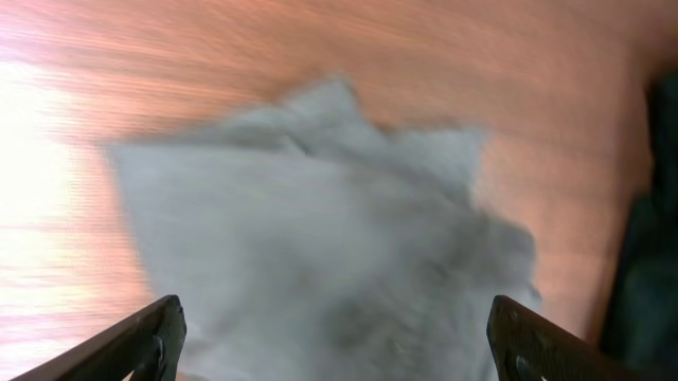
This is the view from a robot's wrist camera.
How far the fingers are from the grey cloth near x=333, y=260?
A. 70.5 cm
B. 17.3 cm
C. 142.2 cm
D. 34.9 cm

B.

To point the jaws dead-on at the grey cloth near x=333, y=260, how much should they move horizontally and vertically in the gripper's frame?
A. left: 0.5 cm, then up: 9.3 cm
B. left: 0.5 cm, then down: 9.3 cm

B.

